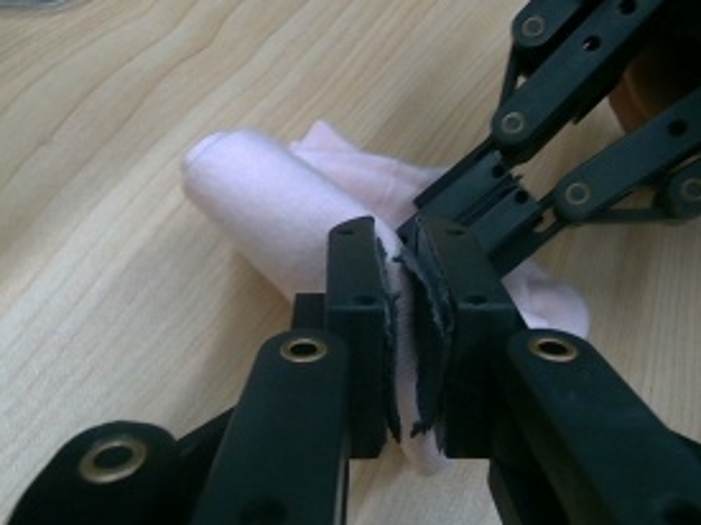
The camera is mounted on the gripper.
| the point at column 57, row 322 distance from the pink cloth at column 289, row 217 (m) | 0.07 |
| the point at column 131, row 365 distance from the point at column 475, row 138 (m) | 0.14 |
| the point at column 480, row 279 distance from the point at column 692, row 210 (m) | 0.06 |
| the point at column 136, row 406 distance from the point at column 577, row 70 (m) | 0.12 |
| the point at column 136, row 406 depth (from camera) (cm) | 12 |
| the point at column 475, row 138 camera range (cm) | 21 |
